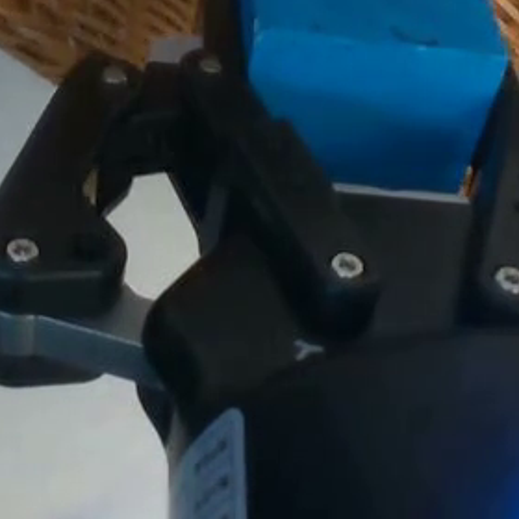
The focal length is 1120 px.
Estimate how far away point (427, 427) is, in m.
0.111
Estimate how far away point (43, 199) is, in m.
0.162
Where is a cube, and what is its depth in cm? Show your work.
Position in the image: (364, 56)
Endpoints: (245, 41), (505, 69)
Apparent size = sqrt((505 - 245)**2 + (69 - 41)**2) = 262 px
True size ~ 4.2 cm
Depth = focal length * true size / apparent size = 1120 * 4.2 / 262 = 18.0 cm
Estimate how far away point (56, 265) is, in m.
0.150
